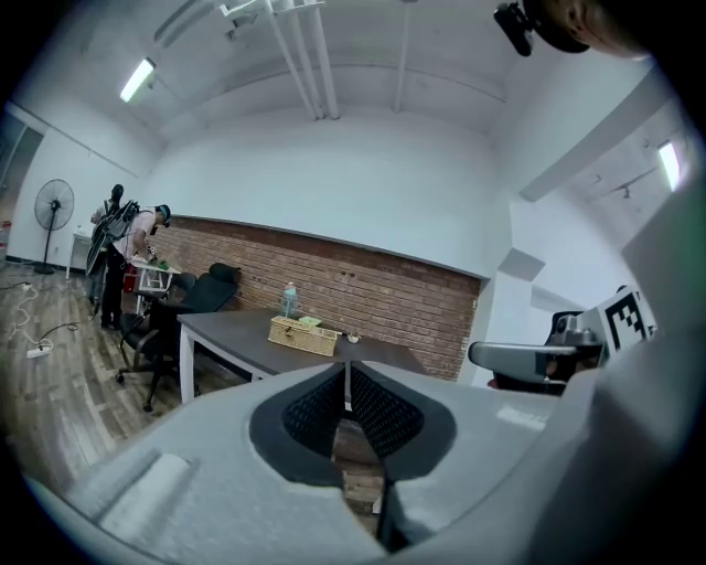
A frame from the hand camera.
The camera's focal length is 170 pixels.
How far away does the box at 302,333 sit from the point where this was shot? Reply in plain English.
Close to 0.7 m.
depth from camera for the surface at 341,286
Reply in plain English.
Looks like 1.3 m.
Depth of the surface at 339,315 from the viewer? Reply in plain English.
Around 1.3 m.
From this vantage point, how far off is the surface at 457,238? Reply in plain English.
Maybe 1.2 m.
